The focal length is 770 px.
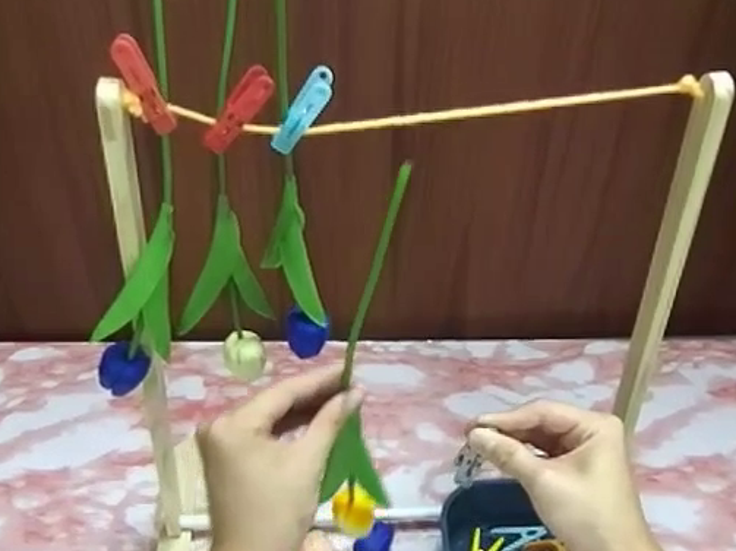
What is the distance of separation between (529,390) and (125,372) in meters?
0.537

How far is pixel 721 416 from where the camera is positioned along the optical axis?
89.3 cm

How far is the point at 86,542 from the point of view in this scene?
72.6 centimetres

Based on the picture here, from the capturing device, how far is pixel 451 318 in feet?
3.300

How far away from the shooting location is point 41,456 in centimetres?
81.0

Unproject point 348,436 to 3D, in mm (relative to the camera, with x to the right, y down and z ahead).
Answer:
(-14, 112, 524)

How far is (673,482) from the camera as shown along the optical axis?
0.813 meters

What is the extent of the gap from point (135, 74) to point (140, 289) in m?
0.139

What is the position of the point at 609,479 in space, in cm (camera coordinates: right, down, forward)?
(15.2, 12.8, 47.2)

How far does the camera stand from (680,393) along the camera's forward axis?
920 mm

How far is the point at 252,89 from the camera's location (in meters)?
0.475

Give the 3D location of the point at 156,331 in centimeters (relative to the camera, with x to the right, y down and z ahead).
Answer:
(-14.9, 4.1, 54.3)

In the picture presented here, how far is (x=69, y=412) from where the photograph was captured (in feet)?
2.851

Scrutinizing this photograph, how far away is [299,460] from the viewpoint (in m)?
0.449
